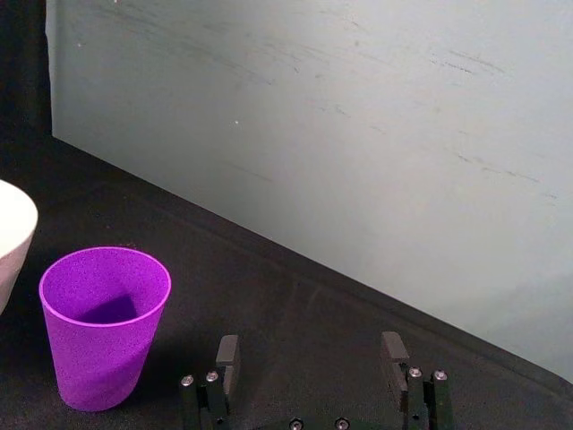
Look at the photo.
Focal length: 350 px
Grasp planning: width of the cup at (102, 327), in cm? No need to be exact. about 6 centimetres
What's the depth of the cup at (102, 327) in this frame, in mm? about 164 millimetres
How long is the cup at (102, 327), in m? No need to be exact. about 0.10 metres
